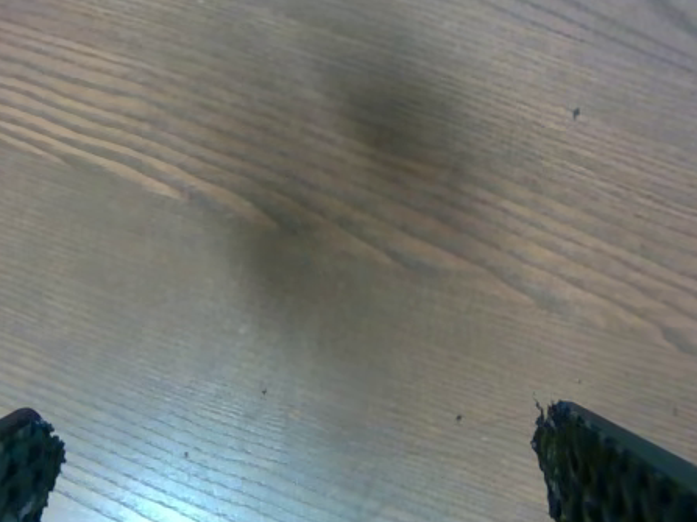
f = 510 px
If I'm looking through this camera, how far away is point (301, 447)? ~27.8 cm.
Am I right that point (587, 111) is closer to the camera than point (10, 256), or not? No.
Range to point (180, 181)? ~29.8 cm.
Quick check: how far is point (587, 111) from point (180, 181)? ~27.0 cm.
